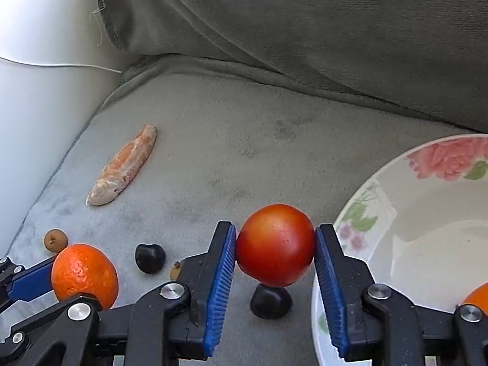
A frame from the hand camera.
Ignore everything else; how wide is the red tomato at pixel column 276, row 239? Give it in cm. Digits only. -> 3.0
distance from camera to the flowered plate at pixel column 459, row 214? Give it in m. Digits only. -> 0.161
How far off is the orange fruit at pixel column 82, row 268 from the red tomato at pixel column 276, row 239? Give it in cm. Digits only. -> 10.6
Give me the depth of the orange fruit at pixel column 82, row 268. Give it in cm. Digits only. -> 13.2
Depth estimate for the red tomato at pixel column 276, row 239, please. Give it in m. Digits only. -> 0.112
